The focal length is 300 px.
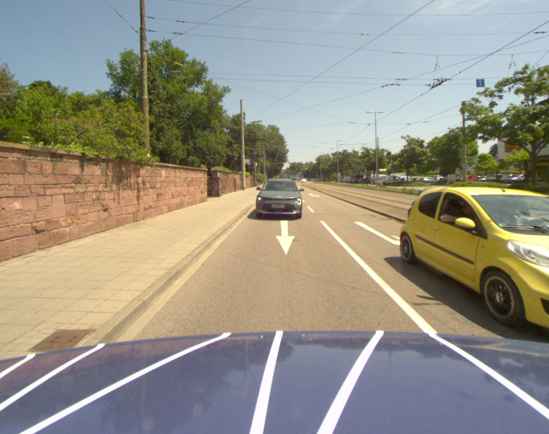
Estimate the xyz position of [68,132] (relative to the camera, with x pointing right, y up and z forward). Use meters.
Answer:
(-6.15, 2.52, 8.72)

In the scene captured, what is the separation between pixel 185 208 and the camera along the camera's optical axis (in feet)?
46.2

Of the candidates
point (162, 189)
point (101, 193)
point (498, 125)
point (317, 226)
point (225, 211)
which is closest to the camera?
point (101, 193)

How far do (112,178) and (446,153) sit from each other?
5387 centimetres

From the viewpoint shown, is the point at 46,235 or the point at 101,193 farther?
the point at 101,193

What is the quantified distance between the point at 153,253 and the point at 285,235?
389 centimetres

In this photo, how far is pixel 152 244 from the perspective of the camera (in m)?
7.13

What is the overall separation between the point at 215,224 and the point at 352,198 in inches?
614

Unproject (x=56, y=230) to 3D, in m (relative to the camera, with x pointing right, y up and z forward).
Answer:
(-4.44, -0.26, 6.19)

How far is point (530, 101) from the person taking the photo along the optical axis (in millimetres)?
25092

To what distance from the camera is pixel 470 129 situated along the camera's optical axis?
1128 inches

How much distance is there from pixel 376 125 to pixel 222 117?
76.3ft

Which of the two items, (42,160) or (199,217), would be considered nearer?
(42,160)

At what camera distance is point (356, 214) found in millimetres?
14126

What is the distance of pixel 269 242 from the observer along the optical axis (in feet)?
25.9

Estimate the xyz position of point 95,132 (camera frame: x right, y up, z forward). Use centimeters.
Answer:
(-515, 243, 840)

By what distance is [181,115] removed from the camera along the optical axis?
35062 millimetres

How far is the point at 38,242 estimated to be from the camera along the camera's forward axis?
5.79m

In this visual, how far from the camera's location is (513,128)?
2497 centimetres

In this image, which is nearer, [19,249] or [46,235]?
[19,249]

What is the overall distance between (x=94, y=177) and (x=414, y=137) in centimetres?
5548

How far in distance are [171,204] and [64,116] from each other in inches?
184

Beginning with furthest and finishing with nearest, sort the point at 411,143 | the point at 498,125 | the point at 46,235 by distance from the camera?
the point at 411,143 → the point at 498,125 → the point at 46,235
